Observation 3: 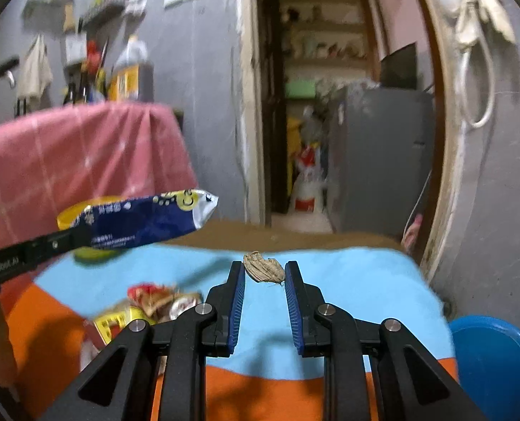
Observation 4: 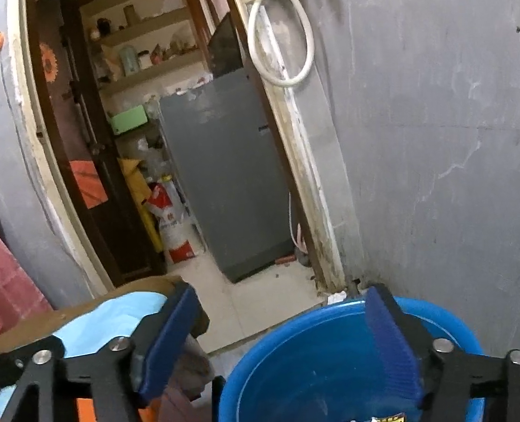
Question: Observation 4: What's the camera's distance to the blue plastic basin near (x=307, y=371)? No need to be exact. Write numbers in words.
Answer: Fourteen inches.

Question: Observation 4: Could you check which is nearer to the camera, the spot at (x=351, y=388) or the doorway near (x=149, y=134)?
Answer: The spot at (x=351, y=388).

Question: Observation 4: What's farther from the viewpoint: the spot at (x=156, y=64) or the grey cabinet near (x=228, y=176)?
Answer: The spot at (x=156, y=64).

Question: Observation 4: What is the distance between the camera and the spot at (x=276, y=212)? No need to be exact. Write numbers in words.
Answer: Forty-nine inches.

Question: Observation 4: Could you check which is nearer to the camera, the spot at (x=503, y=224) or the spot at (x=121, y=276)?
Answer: The spot at (x=503, y=224).

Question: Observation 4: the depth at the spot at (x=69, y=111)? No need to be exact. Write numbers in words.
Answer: Fifty inches.

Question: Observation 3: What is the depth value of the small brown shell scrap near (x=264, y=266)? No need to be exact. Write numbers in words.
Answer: Five inches.

